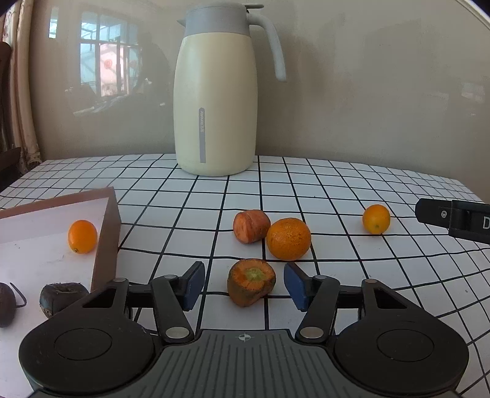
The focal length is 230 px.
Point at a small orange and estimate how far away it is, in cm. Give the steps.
Location: (288, 239)
Endpoints: (269, 249), (309, 229)
Span in the image = √((309 − 269)² + (249 − 229)²) = 45 px
True span ≈ 3.8 cm
Depth = focal length × true span ÷ span in the image = 230 × 3.8 ÷ 45 = 19.4 cm
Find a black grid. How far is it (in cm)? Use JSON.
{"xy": [177, 216], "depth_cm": 25.3}
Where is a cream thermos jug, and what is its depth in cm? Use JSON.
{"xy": [215, 86], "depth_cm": 27.1}
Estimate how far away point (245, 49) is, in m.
0.263
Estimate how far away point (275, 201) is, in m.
0.287
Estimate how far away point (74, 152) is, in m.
0.463
